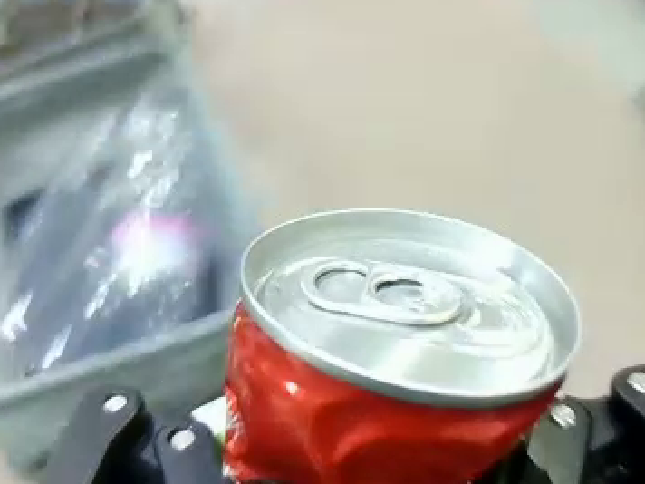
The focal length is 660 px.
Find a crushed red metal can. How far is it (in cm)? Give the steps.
Pixel: (404, 347)
Edges: (227, 389), (557, 389)
Apparent size = 557 - 227 = 330 px
Real size ~ 5.2 cm
Distance = focal length * real size / apparent size = 660 * 5.2 / 330 = 10.4 cm
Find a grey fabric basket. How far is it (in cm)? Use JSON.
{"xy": [0, 147], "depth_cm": 49.7}
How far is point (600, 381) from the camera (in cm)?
37.2
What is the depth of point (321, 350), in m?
0.090
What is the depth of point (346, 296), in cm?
10.5
